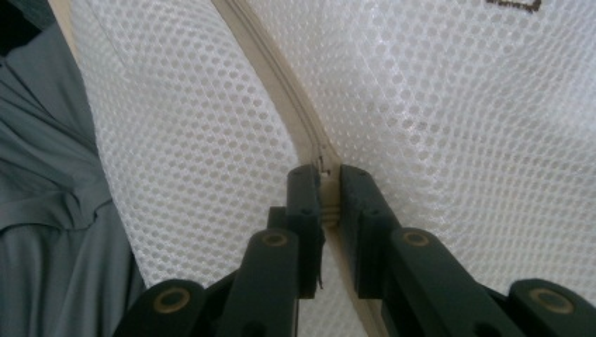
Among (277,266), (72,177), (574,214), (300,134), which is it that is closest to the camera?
(277,266)

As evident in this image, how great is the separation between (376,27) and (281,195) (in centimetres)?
6.8

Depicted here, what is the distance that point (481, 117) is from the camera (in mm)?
115

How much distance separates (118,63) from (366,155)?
85 mm

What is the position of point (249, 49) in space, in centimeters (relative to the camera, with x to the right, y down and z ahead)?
(-1.5, -3.8, 9.7)

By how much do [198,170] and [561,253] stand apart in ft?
0.49

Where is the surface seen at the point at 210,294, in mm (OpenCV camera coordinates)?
(-17, 25, 59)

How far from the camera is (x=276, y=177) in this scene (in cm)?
9.4

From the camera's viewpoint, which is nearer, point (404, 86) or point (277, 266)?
point (277, 266)

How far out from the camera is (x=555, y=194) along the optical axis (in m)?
0.13

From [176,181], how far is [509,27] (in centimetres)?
12.4

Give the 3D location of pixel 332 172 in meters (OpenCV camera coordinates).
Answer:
(0.011, 0.001, 0.097)

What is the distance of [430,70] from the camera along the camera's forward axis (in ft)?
0.36

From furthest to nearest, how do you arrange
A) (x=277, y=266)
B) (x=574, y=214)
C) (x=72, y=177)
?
1. (x=72, y=177)
2. (x=574, y=214)
3. (x=277, y=266)

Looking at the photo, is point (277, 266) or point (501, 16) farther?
point (501, 16)

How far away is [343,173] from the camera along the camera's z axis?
0.304 ft

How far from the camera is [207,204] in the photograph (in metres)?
0.10

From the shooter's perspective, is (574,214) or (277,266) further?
(574,214)

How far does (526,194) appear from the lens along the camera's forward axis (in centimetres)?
12.5

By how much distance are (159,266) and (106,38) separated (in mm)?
76

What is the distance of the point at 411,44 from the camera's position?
10.8cm

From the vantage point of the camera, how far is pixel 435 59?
0.11 meters

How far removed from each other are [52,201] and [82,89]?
3.45 inches
